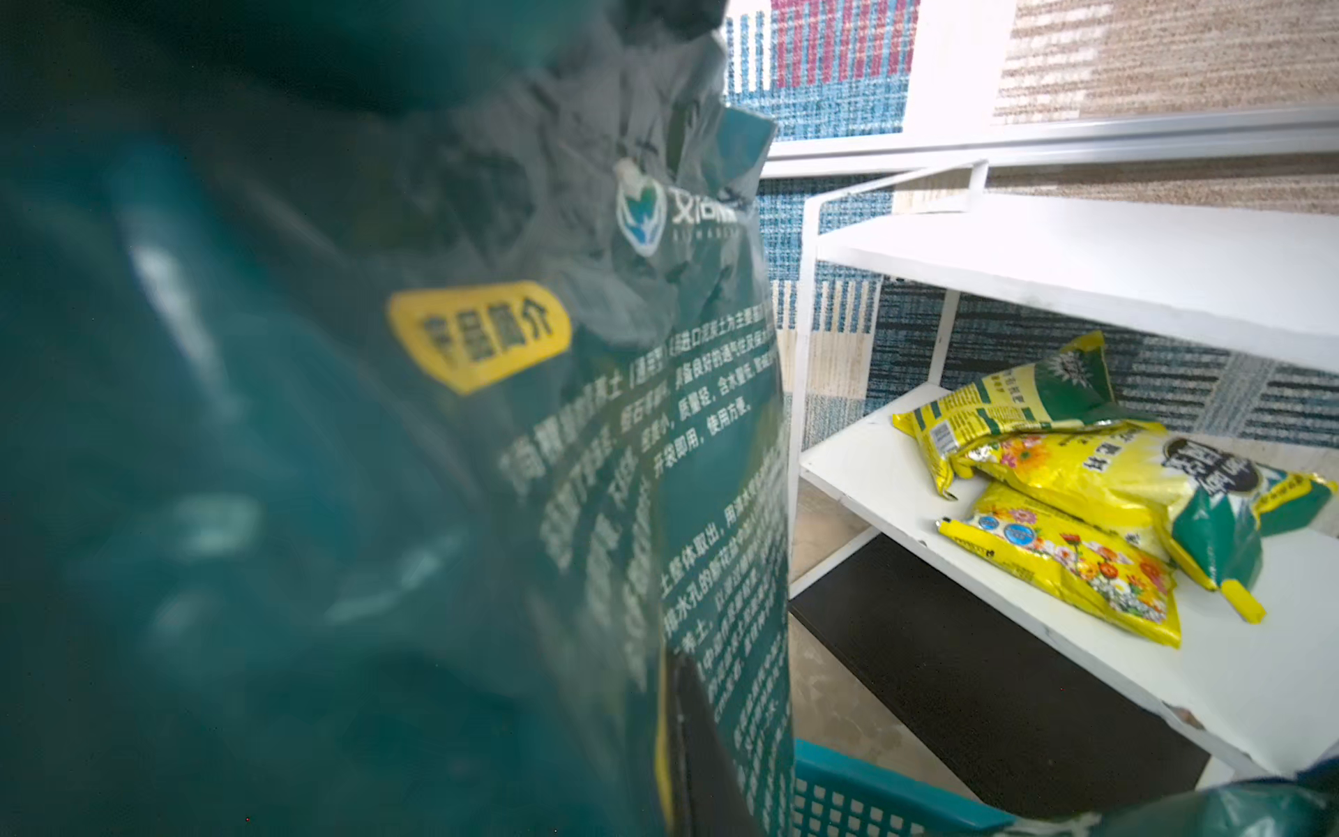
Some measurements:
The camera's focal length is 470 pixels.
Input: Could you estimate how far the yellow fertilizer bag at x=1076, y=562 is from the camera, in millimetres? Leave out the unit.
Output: 267
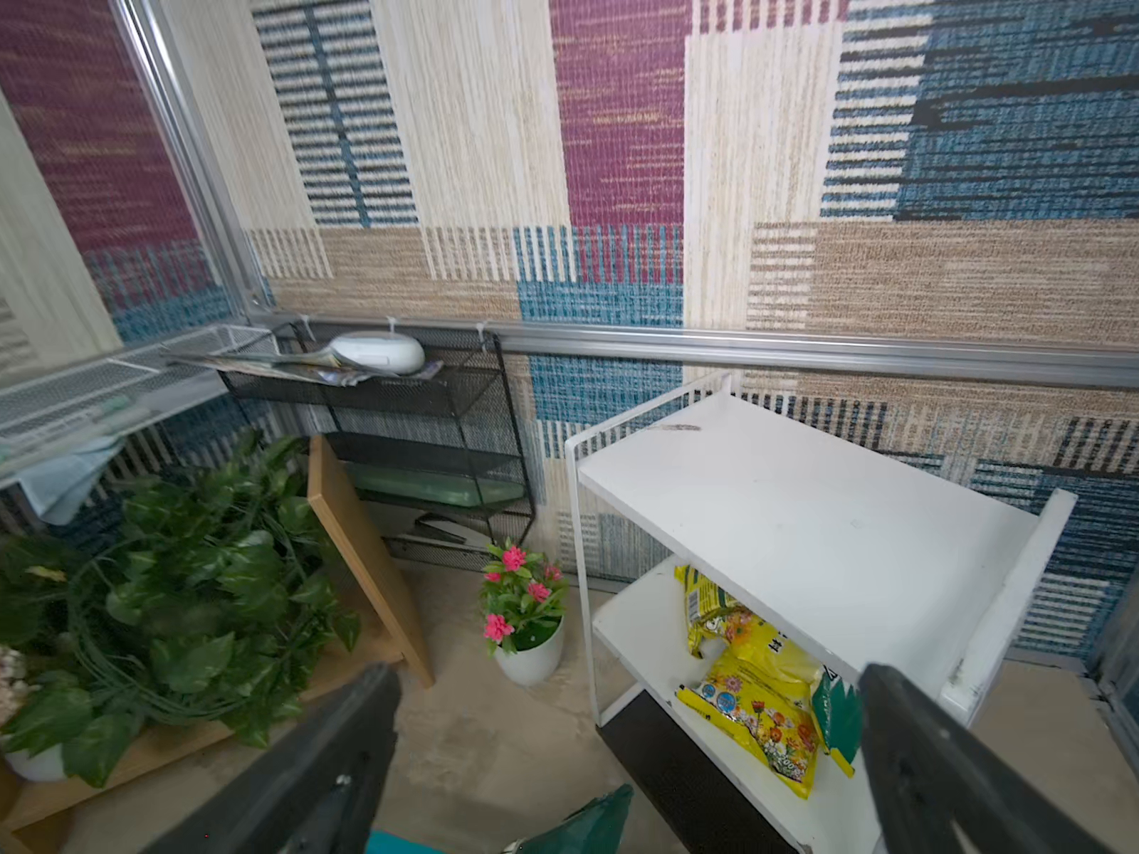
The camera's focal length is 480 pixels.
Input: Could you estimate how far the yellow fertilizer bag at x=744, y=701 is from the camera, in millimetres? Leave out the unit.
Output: 384
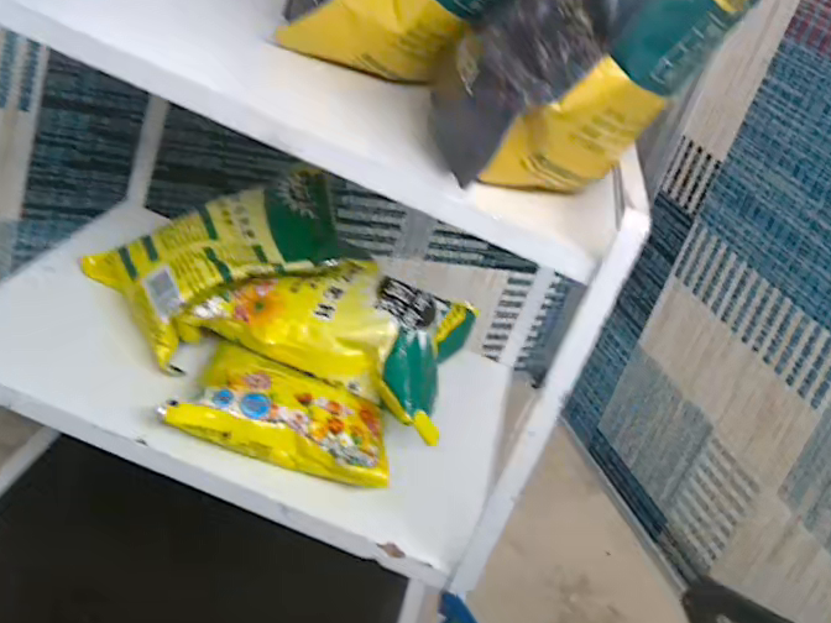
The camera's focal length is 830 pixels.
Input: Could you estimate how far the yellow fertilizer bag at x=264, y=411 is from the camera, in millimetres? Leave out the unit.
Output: 409
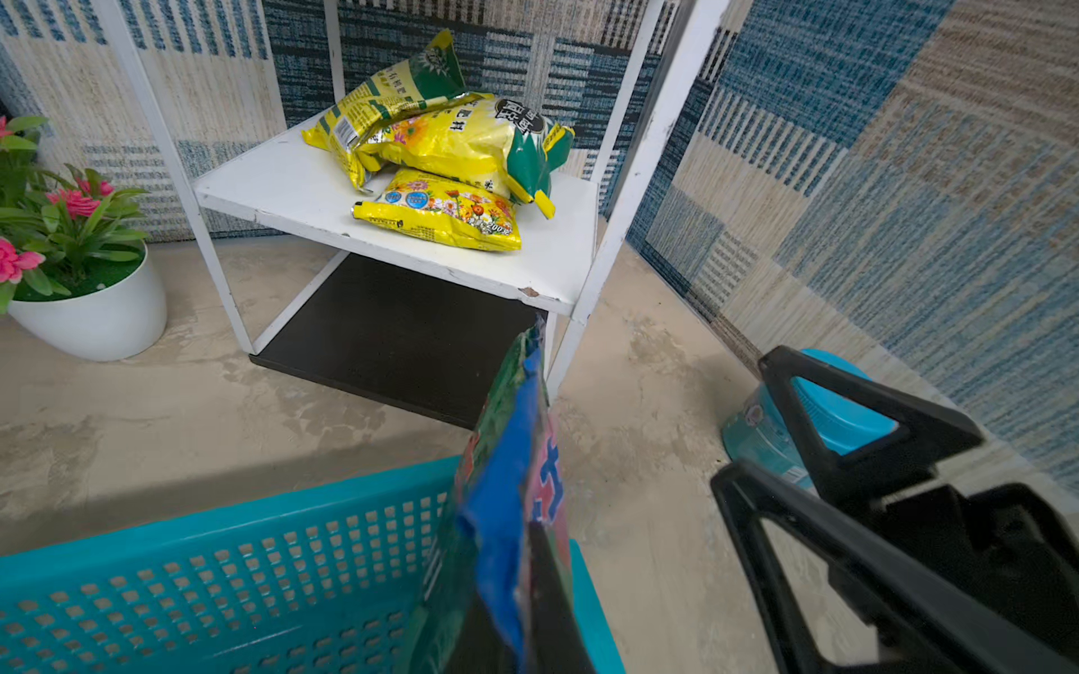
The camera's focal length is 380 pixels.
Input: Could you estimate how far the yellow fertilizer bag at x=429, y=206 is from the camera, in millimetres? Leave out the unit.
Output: 247
